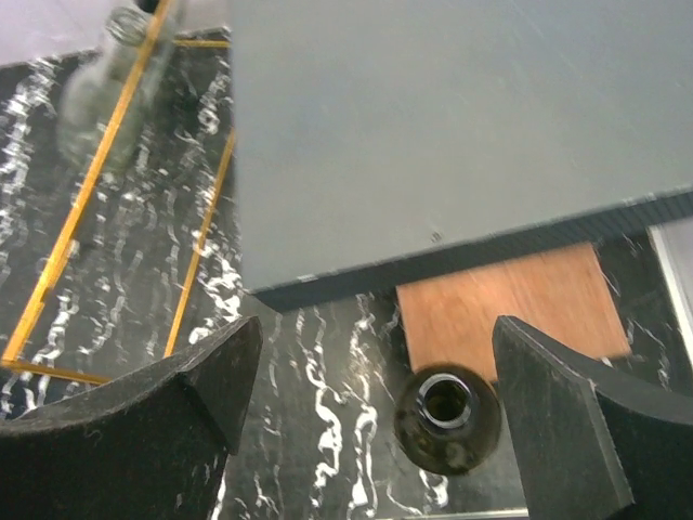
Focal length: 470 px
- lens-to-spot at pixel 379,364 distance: 51 cm
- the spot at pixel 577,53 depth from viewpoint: 23 cm
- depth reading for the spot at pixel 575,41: 24 cm
